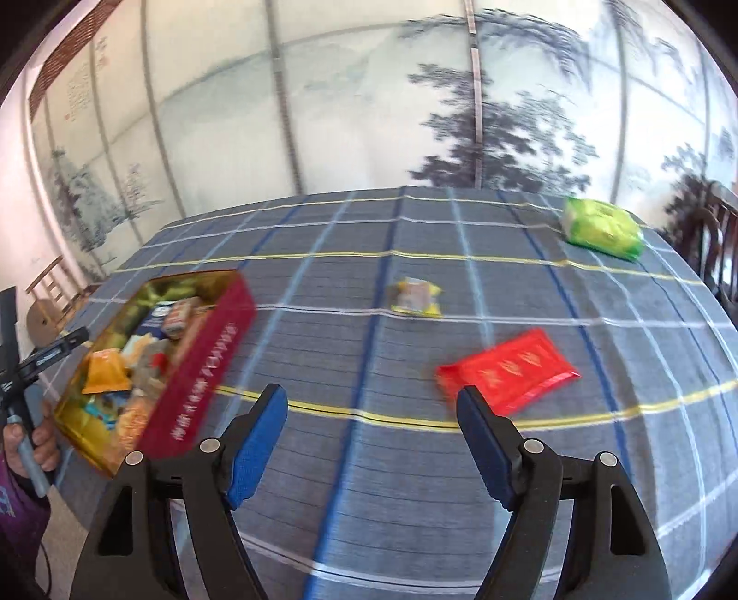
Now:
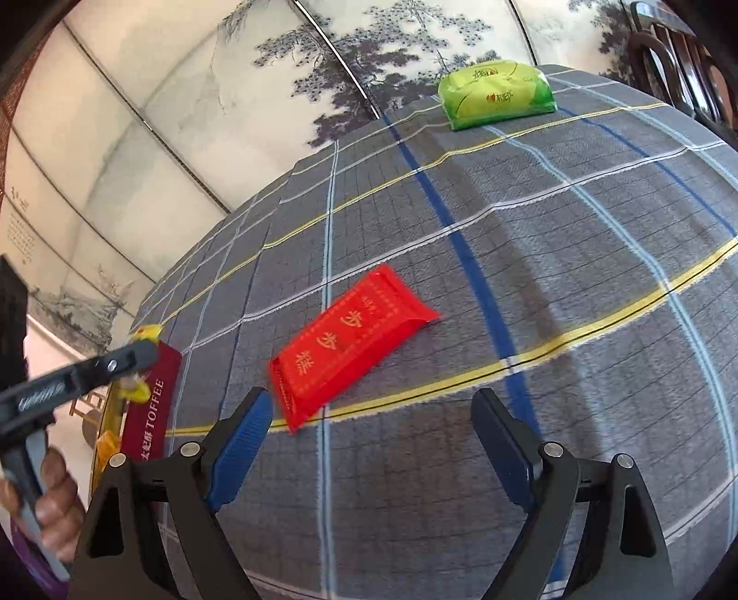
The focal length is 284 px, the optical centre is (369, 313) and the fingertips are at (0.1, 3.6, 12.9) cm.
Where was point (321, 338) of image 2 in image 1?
[503, 364]
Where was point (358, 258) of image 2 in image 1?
[510, 312]
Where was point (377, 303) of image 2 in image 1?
[548, 354]
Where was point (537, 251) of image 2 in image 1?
[626, 357]
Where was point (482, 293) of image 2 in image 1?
[600, 371]
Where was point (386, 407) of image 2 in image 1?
[552, 427]
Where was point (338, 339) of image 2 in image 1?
[523, 370]
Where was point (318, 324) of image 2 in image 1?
[497, 352]
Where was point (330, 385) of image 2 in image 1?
[516, 402]
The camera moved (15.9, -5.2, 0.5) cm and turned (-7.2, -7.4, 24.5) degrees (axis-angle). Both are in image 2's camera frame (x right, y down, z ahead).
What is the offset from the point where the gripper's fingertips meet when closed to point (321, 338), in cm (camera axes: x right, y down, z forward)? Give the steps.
Same point in image 1: (503, 364)
Lens distortion: too large to triangulate
Estimated depth ≈ 17.6 cm
Right of the camera = (x − centre x) × depth ÷ focal length = (321 − 369) × 17.6 ÷ 284 = -3.0 cm
Down from the camera = (y − centre y) × depth ÷ focal length = (338 − 313) × 17.6 ÷ 284 = 1.5 cm
Offset = (right, down, depth) − fingertips = (-3.0, 1.5, 17.6) − (0.1, 3.6, 12.9) = (-3.1, -2.1, 4.7) cm
Between the fingers? no
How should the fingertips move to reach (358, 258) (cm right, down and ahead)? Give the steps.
Same point in image 1: (510, 312)
Lens distortion: too large to triangulate
Estimated depth ≈ 22.3 cm
Right of the camera = (x − centre x) × depth ÷ focal length = (358 − 369) × 22.3 ÷ 284 = -0.9 cm
Down from the camera = (y − centre y) × depth ÷ focal length = (258 − 313) × 22.3 ÷ 284 = -4.3 cm
Offset = (right, down, depth) − fingertips = (-0.9, -4.3, 22.3) − (0.1, 3.6, 12.9) = (-1.0, -7.9, 9.4) cm
Between the fingers? no
